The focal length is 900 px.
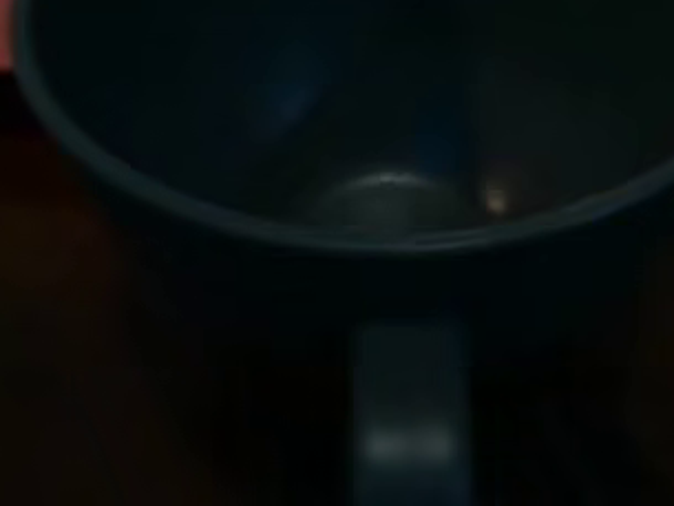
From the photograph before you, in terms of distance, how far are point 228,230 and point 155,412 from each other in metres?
0.069

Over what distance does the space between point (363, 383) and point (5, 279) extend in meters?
0.113

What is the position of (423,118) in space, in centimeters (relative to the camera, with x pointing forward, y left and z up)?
(17.1, -1.7, 2.5)

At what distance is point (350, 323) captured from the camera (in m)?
0.101

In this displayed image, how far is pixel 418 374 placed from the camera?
0.087m

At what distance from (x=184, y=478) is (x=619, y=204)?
8.5cm

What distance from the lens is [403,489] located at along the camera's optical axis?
73 mm

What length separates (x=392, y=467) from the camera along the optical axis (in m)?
0.075

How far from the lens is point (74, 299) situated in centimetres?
17.3

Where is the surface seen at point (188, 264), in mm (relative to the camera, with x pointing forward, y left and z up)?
(104, 17, -1)

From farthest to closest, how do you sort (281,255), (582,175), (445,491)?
(582,175), (281,255), (445,491)

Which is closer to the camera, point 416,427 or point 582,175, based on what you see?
point 416,427

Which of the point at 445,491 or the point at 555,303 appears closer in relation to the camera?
the point at 445,491

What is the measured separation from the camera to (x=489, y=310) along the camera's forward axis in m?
0.100

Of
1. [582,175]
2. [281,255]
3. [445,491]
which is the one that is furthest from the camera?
[582,175]

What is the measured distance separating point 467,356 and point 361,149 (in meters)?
0.079

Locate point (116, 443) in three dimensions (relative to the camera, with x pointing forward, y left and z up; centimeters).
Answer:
(15.1, 3.7, -3.2)

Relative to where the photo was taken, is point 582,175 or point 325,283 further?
point 582,175

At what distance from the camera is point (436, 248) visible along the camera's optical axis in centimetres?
9.5

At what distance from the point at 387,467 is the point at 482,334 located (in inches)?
1.23

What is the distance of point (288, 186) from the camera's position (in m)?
0.170

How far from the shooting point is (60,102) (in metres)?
0.122
